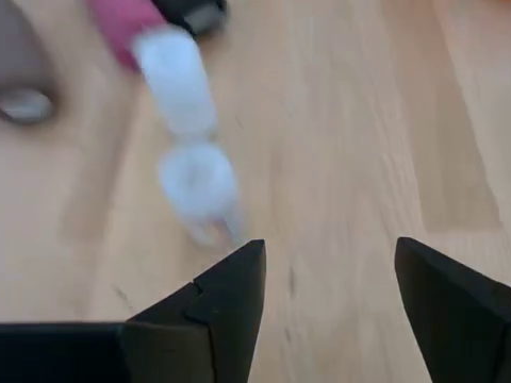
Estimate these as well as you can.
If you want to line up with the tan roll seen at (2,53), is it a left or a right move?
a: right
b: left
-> b
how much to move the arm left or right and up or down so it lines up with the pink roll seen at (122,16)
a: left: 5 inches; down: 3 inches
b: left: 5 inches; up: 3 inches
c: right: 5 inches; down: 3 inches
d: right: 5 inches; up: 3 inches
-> b
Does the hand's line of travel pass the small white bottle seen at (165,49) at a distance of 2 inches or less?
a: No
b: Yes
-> a
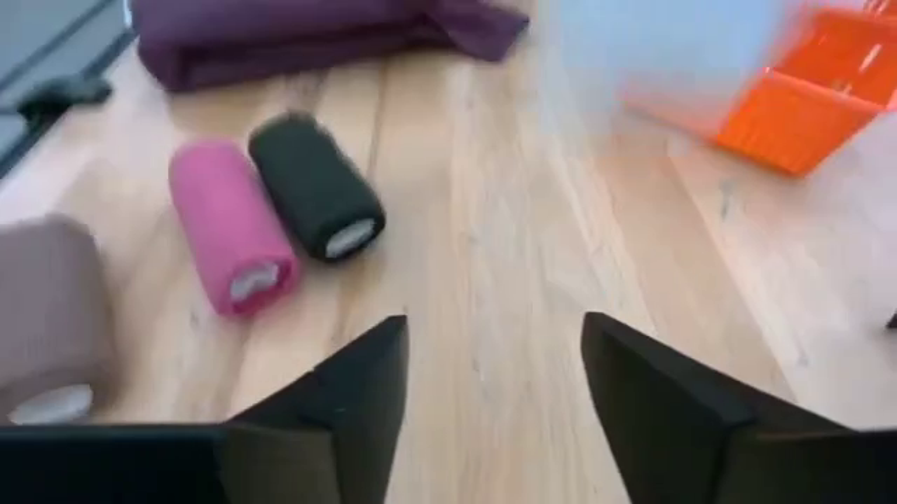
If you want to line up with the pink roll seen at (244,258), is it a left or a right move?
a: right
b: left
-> b
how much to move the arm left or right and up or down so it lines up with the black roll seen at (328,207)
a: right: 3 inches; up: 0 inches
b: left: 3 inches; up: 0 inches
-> b
